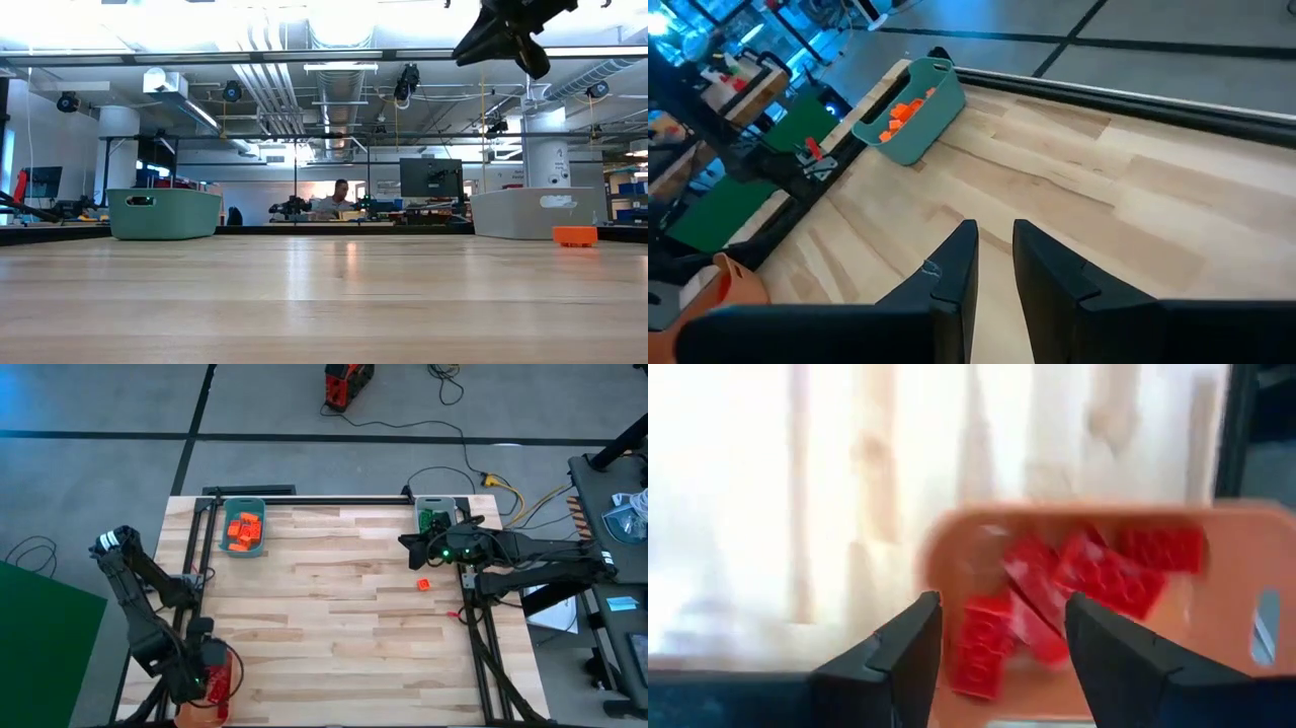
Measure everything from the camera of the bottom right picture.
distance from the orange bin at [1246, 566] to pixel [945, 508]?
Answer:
Around 192 millimetres.
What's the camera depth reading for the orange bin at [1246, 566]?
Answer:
Around 191 millimetres.
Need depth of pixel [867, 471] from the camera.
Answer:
Around 236 millimetres.
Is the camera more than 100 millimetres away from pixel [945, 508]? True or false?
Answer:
True.
